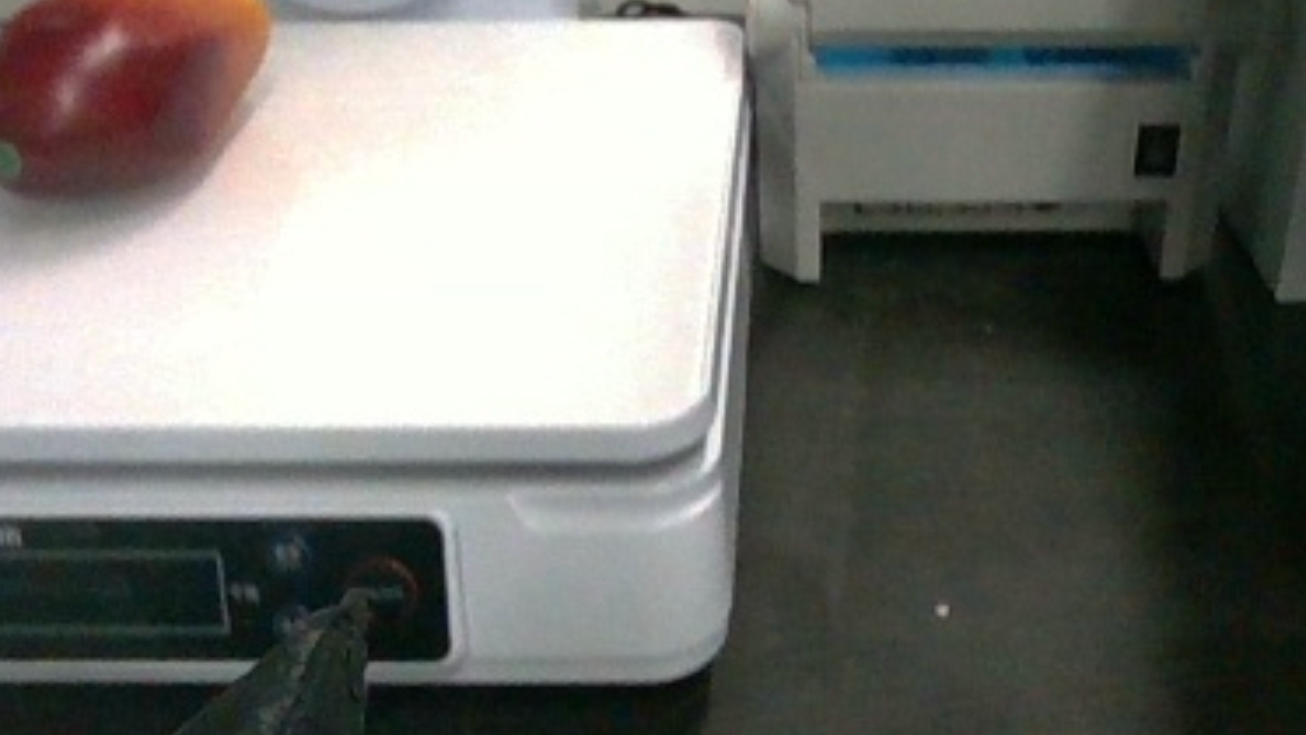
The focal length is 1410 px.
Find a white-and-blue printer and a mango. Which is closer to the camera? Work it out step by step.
White-and-blue printer: at (999, 22), depth ~ 50.1 cm
Mango: at (117, 78), depth ~ 38.3 cm
Compare the depths: 38.3 < 50.1
Closer to the camera: mango
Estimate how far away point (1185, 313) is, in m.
0.538
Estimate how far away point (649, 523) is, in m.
0.326
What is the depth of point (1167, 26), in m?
0.501
